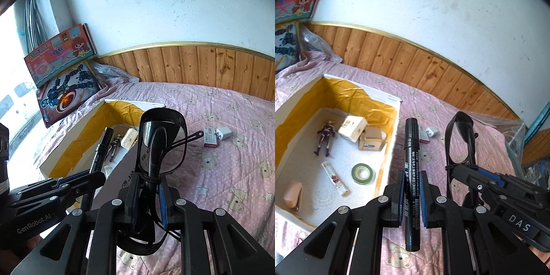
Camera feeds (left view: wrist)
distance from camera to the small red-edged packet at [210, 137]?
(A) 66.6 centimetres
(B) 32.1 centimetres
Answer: B
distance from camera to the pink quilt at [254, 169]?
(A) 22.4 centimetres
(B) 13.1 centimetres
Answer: A
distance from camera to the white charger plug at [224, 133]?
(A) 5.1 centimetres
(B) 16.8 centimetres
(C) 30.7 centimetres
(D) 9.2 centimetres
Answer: C
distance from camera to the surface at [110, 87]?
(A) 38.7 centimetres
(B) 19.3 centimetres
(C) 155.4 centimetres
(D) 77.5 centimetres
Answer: D
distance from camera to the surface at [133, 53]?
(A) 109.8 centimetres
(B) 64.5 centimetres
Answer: B
